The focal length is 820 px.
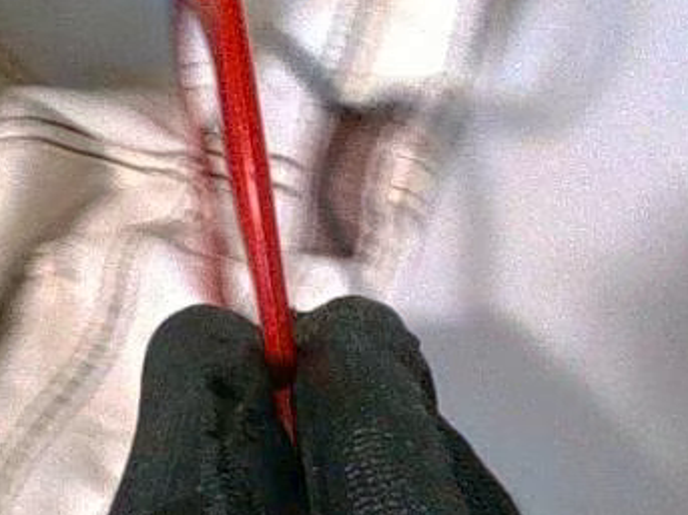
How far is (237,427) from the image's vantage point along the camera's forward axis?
0.069m

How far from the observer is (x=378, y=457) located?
0.065 metres

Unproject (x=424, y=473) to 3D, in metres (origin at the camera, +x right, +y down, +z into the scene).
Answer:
(0.006, 0.017, 0.065)

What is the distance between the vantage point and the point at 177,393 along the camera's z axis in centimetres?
7.5

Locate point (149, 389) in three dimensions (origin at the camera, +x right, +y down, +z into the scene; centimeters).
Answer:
(-2.0, 1.3, 7.9)

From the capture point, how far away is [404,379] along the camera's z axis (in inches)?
3.04

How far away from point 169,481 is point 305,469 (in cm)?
1.2

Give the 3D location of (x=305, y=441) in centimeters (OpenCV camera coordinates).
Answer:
(-0.3, 1.6, 7.1)

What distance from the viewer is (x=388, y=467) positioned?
0.065 meters

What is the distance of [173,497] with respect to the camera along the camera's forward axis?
0.205ft

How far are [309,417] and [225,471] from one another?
0.037 ft

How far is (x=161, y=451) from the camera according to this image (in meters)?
0.067

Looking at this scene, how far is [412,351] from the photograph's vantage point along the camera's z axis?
8.6 centimetres

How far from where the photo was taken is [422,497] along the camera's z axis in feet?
0.205
